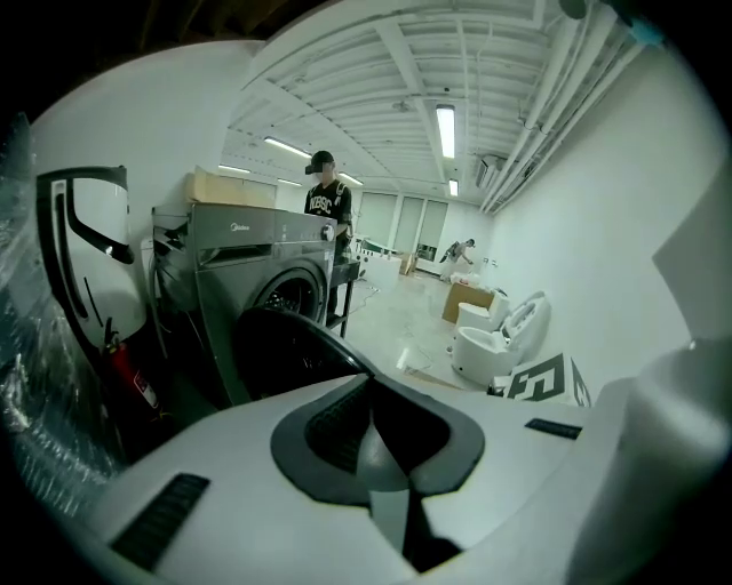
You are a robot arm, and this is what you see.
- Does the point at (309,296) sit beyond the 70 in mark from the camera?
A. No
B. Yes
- A
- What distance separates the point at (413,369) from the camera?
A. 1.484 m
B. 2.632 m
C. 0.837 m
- A
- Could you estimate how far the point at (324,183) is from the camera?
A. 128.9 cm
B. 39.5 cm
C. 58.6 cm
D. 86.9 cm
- A
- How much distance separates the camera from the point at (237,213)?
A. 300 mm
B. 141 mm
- A
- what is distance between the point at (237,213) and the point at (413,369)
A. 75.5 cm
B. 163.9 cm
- B
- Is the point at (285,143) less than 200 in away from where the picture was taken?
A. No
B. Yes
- B
